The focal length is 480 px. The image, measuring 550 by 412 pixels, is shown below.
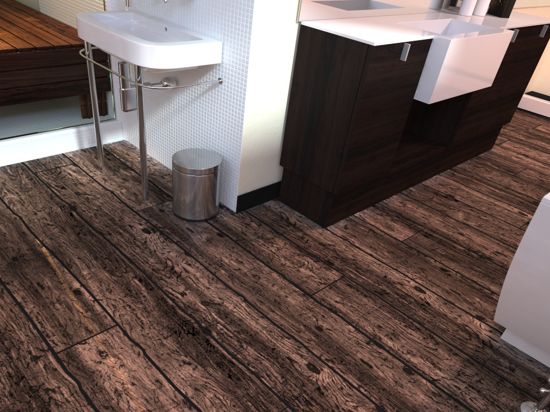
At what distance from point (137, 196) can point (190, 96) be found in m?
0.55

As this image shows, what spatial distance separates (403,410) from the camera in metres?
1.46

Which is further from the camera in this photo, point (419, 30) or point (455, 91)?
point (455, 91)

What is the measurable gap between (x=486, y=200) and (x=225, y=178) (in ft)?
4.88

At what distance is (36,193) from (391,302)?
168 centimetres

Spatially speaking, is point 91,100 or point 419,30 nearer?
point 419,30

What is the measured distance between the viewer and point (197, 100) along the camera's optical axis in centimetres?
217

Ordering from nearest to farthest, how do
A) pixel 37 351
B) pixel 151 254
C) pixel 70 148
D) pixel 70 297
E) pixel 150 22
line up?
1. pixel 37 351
2. pixel 70 297
3. pixel 151 254
4. pixel 150 22
5. pixel 70 148

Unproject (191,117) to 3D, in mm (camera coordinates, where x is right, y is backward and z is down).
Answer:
(-396, -2255, -511)

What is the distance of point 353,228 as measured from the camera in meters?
2.28

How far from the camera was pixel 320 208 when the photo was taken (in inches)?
87.6

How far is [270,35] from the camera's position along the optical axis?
1.86 meters

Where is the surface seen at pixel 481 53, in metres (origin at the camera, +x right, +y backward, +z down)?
(0.94, -2.18, -0.79)

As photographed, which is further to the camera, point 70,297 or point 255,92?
point 255,92

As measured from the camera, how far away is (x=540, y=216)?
128 cm

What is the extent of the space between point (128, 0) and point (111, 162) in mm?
941

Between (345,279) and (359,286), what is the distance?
0.20ft

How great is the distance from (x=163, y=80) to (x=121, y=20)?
34 cm

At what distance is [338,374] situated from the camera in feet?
5.08

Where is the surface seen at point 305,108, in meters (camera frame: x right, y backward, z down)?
(0.13, -2.05, -0.50)

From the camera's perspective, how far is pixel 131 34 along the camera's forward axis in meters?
2.12

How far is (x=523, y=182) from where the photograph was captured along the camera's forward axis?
293cm

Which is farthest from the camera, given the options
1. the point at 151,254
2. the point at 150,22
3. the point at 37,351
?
the point at 150,22
